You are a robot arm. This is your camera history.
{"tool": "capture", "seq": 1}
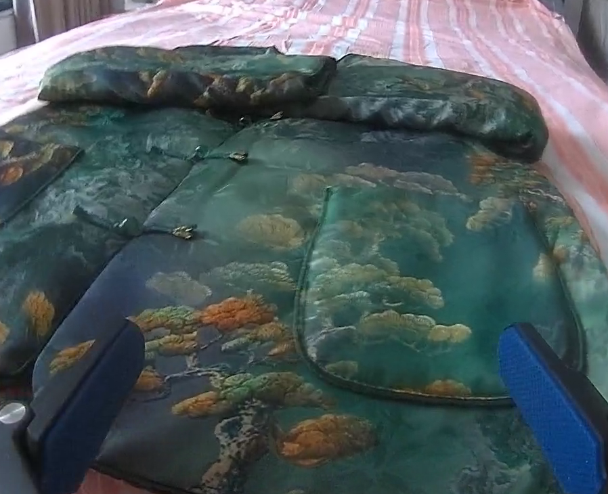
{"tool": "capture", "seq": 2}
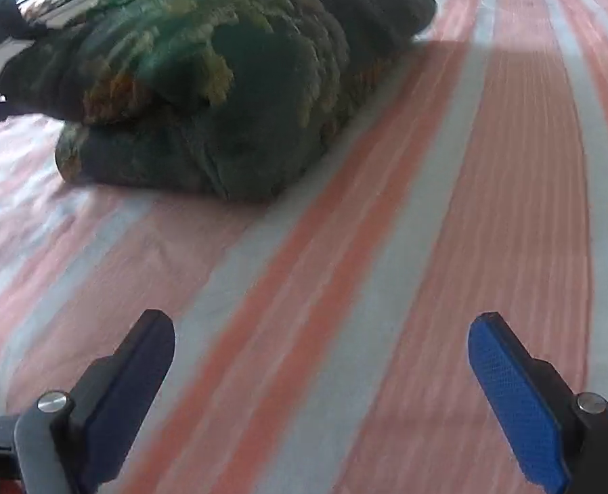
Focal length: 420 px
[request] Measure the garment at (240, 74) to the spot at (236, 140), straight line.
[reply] They're about 3.7 cm apart.
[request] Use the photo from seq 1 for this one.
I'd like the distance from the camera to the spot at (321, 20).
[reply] Looks like 108.1 cm.
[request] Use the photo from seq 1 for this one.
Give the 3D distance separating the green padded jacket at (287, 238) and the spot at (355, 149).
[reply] My estimate is 11.9 cm.
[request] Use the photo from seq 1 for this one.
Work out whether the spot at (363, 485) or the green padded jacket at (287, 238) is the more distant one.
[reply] That's the green padded jacket at (287, 238).
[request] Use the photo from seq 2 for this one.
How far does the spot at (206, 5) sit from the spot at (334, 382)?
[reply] Looks like 22.0 cm.
